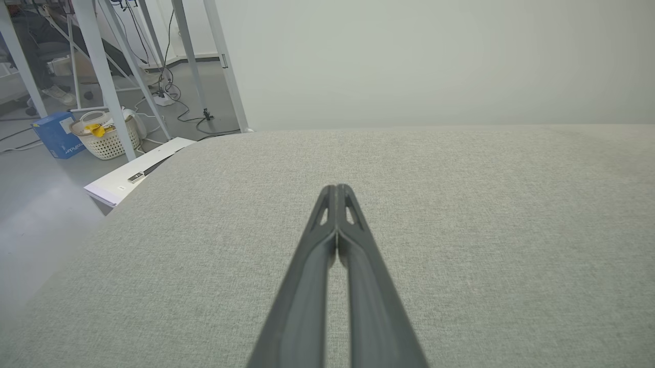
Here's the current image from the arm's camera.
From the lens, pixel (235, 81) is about 63.2 centimetres away.
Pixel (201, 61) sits 238.1 centimetres from the camera.
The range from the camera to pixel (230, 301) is 19.8 centimetres.
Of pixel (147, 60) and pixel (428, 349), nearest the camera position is pixel (428, 349).
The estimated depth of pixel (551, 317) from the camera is 16.9 centimetres.
